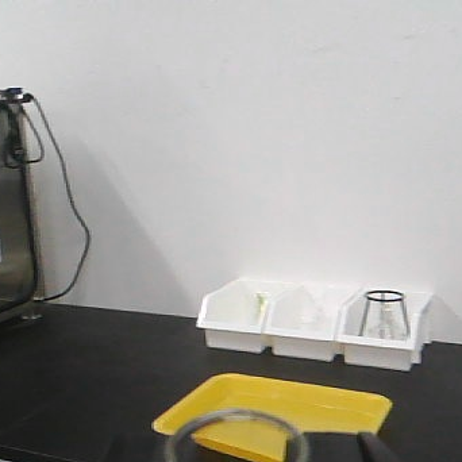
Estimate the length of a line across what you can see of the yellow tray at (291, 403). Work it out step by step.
Actual size ≈ 35.6 cm
Endpoints: (174, 404), (390, 403)
Apparent size = √((390 - 174)² + (404 - 403)²) = 216 px
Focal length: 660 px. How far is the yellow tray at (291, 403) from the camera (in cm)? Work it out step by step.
Distance from the camera = focal length · actual size / apparent size = 660 · 35.6 / 216 = 108.8 cm
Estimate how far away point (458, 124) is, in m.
1.363
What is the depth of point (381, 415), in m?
1.060
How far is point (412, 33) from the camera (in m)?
1.353
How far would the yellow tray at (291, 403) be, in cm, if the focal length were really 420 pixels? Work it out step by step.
Distance from the camera = focal length · actual size / apparent size = 420 · 35.6 / 216 = 69.2 cm
